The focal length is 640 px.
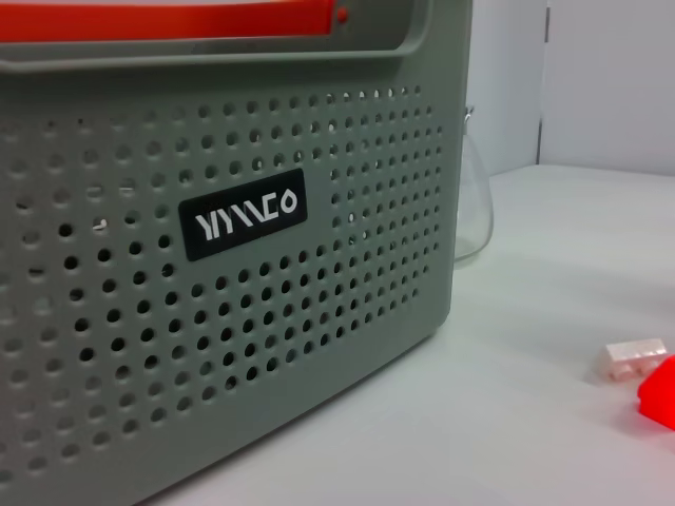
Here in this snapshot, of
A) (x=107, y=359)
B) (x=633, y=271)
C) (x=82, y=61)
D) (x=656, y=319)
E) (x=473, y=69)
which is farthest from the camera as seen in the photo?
(x=473, y=69)

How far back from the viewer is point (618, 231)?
576 millimetres

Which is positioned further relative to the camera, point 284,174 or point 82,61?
point 284,174

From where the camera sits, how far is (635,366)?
1.053ft

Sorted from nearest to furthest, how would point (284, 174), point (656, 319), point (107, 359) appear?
point (107, 359), point (284, 174), point (656, 319)

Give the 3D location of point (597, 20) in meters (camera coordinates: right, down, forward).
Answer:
(0.337, -0.300, 0.819)

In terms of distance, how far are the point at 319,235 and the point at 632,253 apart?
1.138 feet

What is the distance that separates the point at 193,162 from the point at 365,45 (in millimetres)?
229

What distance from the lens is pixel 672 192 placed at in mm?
714

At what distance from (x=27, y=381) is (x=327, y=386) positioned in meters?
0.135

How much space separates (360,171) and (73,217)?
5.06 inches

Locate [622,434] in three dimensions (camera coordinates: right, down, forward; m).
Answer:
(0.126, 0.077, 0.280)

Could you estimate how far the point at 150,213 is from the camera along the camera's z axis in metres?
0.212

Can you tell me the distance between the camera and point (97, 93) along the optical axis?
0.628 ft

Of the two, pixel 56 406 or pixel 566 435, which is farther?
pixel 566 435

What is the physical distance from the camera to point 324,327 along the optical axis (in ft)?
0.926

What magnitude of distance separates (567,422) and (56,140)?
238 mm

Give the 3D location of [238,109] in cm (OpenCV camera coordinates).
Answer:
(-3.3, -5.3, 22.8)

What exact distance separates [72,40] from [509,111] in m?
0.580

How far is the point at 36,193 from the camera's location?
187mm

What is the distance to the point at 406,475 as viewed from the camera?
257 millimetres

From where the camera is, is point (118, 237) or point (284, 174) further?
point (284, 174)

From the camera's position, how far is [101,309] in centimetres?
20.7
